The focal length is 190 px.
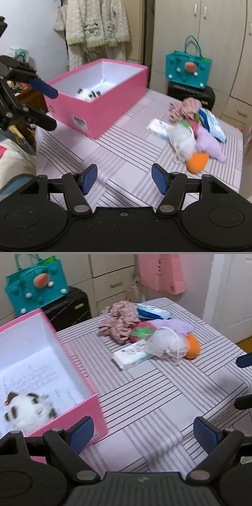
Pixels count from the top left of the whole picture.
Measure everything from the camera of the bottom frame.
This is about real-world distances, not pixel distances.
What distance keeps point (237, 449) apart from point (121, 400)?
0.277 metres

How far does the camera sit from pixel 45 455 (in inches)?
3.48

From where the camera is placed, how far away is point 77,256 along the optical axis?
96.4 cm

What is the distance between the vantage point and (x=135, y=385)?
0.368 meters

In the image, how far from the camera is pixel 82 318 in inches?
40.25

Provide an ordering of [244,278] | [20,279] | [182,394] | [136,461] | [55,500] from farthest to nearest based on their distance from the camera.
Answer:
[244,278], [20,279], [182,394], [136,461], [55,500]

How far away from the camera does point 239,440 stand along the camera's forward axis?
84 millimetres

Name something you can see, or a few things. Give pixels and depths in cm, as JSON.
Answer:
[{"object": "tabletop", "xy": [165, 395], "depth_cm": 34.7}, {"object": "panda plush", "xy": [27, 407], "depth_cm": 26.5}, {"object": "pink box", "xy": [98, 413], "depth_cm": 24.6}]

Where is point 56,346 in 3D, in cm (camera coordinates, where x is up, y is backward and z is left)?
(6.7, -36.7, 14.1)

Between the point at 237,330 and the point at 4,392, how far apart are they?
1464 mm

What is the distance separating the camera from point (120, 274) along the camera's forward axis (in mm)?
1235

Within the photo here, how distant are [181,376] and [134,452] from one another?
0.588 feet

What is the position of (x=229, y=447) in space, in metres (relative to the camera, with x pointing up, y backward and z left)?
(-0.033, -0.078, -0.048)

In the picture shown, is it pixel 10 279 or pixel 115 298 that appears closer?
pixel 10 279

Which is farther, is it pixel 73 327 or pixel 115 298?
pixel 115 298

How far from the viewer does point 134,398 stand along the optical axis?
1.143ft

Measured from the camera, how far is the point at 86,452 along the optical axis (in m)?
0.287

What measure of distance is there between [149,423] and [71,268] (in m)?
1.075
